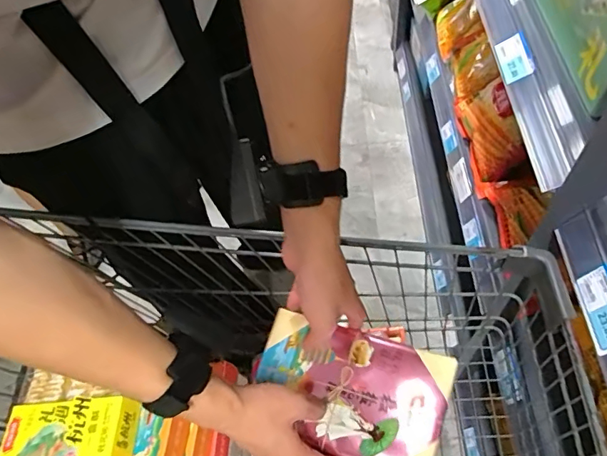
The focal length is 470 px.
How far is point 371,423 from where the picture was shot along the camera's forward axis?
46.1 centimetres

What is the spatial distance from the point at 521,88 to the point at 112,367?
572mm

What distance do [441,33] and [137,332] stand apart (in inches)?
41.23

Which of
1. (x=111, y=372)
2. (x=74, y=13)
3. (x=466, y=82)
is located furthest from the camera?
(x=466, y=82)

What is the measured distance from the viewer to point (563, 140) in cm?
53.5

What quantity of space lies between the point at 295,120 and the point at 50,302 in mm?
217

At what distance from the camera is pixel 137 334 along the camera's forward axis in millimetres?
358

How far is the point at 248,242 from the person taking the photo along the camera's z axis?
0.522 meters

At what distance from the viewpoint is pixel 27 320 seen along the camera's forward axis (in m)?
0.311

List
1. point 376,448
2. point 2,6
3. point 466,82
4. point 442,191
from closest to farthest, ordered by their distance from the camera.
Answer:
point 2,6 → point 376,448 → point 466,82 → point 442,191

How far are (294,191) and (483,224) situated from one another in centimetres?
61.0

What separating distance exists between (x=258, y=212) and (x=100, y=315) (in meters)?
0.146

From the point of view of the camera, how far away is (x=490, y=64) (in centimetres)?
101.9

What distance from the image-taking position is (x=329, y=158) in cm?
37.2

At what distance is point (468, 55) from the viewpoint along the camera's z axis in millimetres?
1047

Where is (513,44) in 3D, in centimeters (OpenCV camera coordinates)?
(28.5, -24.7, 64.5)

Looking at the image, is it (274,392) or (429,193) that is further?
(429,193)

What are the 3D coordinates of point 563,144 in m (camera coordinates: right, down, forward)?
(0.299, -0.095, 0.533)

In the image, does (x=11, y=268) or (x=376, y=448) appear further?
(x=376, y=448)

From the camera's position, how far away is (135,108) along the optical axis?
47.7cm

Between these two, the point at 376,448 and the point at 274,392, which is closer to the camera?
the point at 274,392

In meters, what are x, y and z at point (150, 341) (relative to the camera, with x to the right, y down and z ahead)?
(-0.119, 0.089, 0.363)

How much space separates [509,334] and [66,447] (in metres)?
0.564
